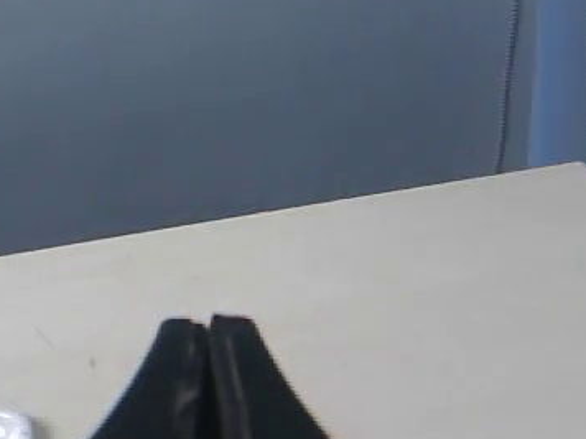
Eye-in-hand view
Prompt: What's the depth to the surface at (25, 20)?
a. 36.7 cm
b. 88.8 cm
c. 57.1 cm
Response: b. 88.8 cm

Prompt: Would you say the surface at (420, 219) is behind the surface at (344, 115), depth-wise, from the camera's view?
a. No
b. Yes
Response: a. No

Prompt: From where this photo was taken, how far away is the surface at (386, 184)?
a. 110.5 cm
b. 60.0 cm
Response: a. 110.5 cm

Prompt: Next, the distance between the surface at (25, 20) and the surface at (68, 222).
a. 27.1 cm
b. 13.2 cm
c. 6.4 cm
d. 3.1 cm
Response: a. 27.1 cm

Prompt: Where along the depth axis is the surface at (252, 5), counting from the camera?
a. 233.6 cm
b. 94.0 cm
c. 59.6 cm
d. 148.2 cm
Response: b. 94.0 cm

Prompt: Let me know the depth of the surface at (384, 155).
a. 108.0 cm
b. 69.6 cm
Response: a. 108.0 cm

Prompt: Camera distance of the surface at (68, 222)?
a. 183.1 cm
b. 102.8 cm
Response: b. 102.8 cm

